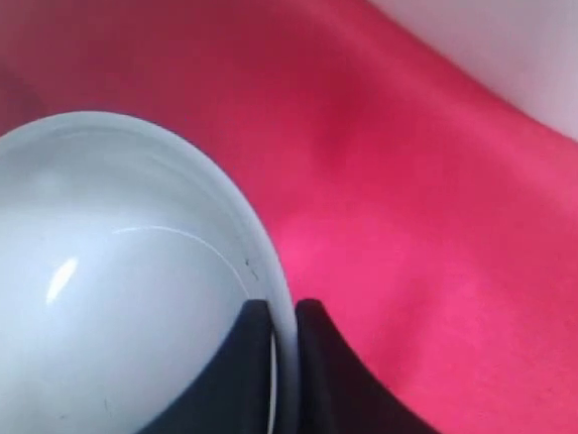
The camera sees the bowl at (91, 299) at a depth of 14 cm.
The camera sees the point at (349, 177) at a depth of 19 cm.
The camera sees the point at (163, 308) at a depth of 14 cm.
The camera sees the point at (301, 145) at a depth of 20 cm.
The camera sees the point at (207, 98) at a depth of 21 cm.
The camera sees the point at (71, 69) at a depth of 24 cm.
